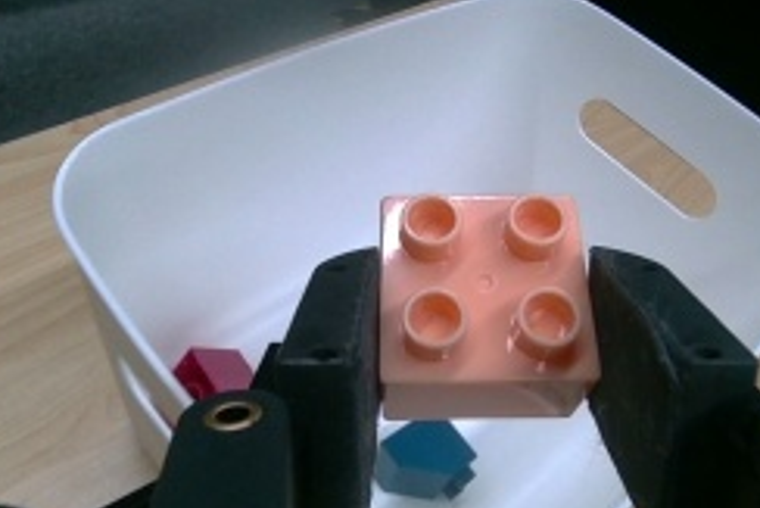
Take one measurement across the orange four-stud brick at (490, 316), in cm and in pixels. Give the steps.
Real span ≈ 3.7 cm
Opposite edges: (490, 197), (490, 416)
Apparent span = 416 - 197 = 219 px
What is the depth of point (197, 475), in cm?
6.1
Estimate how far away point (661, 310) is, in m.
0.083
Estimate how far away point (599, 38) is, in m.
0.319
